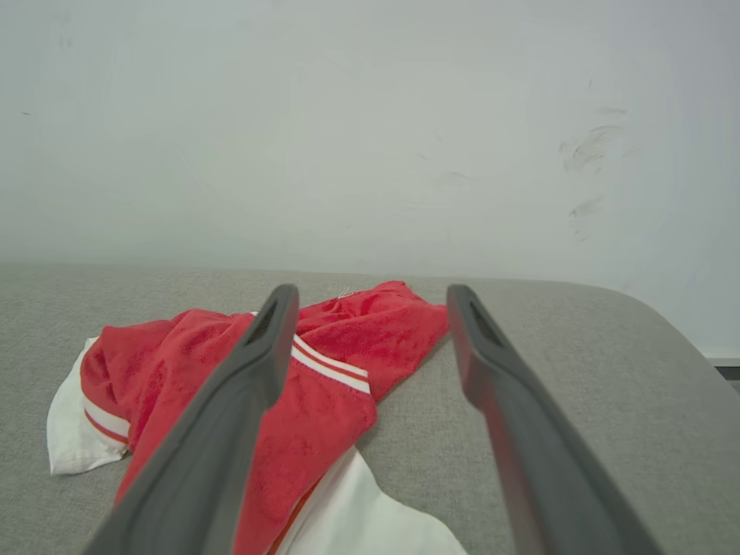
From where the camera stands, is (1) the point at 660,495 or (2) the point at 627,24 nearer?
(1) the point at 660,495

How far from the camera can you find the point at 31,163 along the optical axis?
22.80 inches

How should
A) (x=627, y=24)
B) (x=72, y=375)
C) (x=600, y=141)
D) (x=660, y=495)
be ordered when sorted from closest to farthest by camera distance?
(x=660, y=495) → (x=72, y=375) → (x=627, y=24) → (x=600, y=141)

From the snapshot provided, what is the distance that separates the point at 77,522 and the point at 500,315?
0.36 m

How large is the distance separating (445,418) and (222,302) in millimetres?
253

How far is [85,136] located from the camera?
55.5cm

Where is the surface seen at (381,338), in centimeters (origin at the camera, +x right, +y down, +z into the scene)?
(0.9, 4.9, 30.0)

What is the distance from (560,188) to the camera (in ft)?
1.85

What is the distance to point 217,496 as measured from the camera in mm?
60

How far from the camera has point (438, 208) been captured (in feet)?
1.93

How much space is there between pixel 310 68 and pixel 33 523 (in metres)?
0.53

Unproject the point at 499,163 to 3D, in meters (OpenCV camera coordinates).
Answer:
(0.191, -0.168, 0.550)

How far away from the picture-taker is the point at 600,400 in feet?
0.95

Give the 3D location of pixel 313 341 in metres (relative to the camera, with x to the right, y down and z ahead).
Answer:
(-0.043, 0.049, 0.286)

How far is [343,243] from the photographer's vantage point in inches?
24.74

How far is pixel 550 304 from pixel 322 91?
15.76 inches

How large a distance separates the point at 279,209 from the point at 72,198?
0.35 m

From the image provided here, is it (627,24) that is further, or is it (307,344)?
(627,24)

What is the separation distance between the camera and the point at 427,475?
236 mm

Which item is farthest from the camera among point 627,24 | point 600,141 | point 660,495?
point 600,141

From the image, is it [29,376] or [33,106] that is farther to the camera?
[33,106]

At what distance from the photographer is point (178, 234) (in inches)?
24.95

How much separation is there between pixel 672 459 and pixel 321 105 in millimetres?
532
